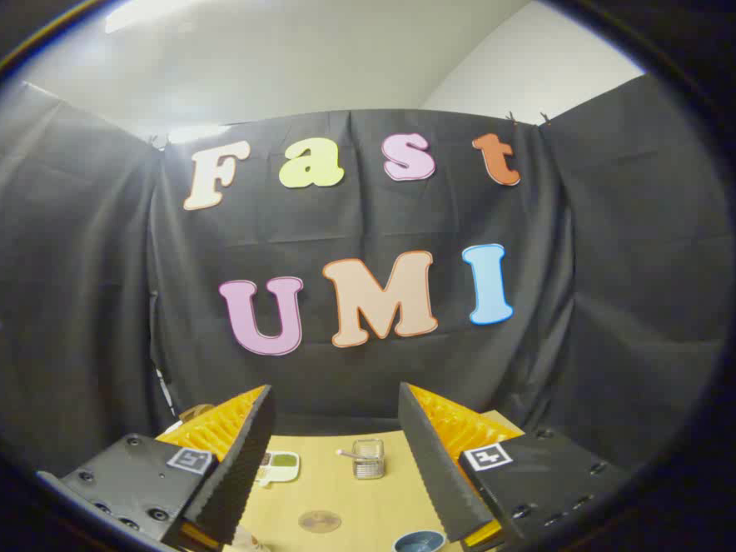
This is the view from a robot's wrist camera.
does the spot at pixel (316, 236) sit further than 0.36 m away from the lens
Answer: yep
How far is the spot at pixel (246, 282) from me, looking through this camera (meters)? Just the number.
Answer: 0.832
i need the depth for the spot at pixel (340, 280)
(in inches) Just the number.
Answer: 33.6
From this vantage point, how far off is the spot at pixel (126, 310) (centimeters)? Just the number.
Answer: 64.4
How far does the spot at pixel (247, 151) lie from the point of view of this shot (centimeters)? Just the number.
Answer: 90.0
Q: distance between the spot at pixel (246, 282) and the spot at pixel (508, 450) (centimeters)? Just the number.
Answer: 88.9
